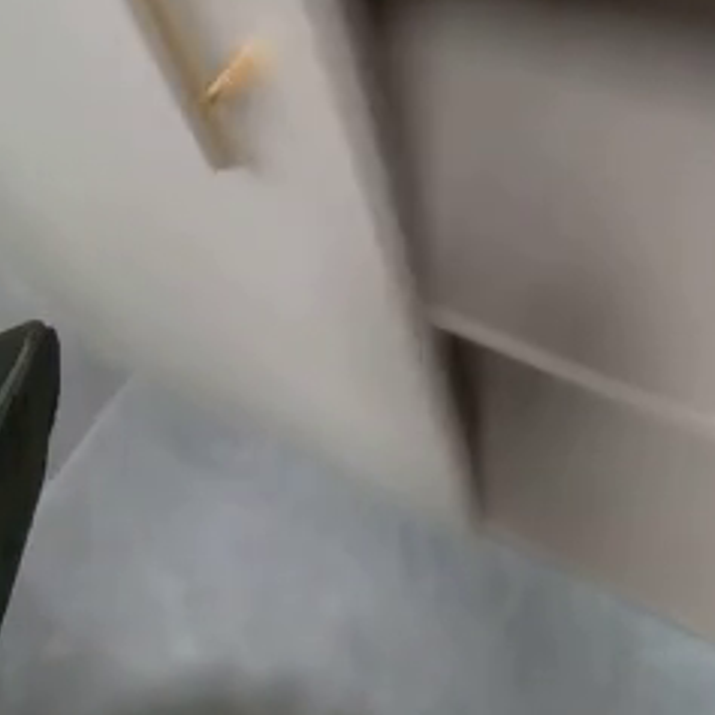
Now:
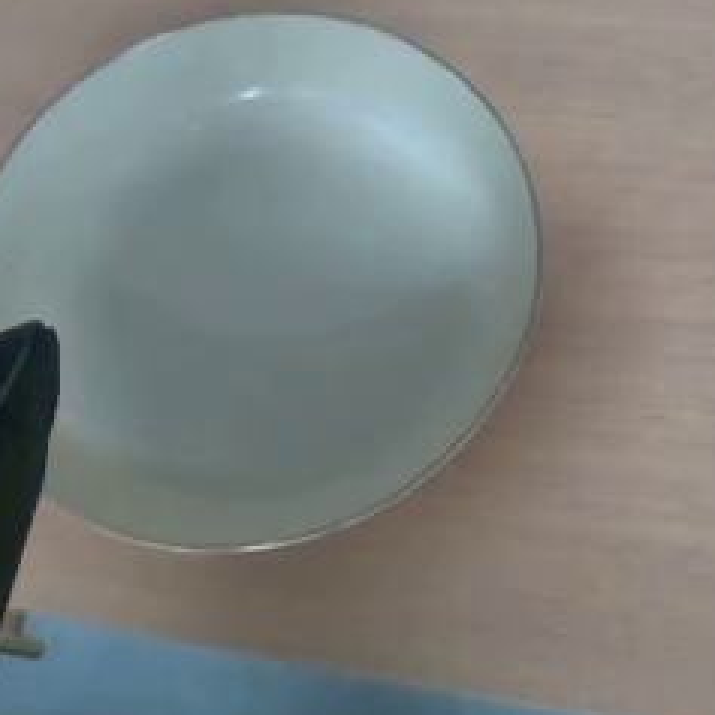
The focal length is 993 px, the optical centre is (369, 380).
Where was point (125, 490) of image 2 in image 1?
out of view
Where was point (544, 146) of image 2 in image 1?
out of view
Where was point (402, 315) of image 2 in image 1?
out of view
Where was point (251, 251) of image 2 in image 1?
out of view
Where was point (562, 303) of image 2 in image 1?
out of view
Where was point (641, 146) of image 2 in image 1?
out of view
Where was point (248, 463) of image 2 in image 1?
out of view
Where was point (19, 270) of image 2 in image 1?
out of view
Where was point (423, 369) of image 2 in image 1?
out of view
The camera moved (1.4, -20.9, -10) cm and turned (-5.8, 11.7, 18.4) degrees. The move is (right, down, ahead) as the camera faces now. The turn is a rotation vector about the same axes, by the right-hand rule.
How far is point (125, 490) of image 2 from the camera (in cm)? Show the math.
Same point in image 1: out of view, so can't triangulate
Depth by eye ≈ 23.8 cm
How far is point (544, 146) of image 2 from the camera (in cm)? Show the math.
Same point in image 1: out of view, so can't triangulate
Depth by eye ≈ 27.1 cm
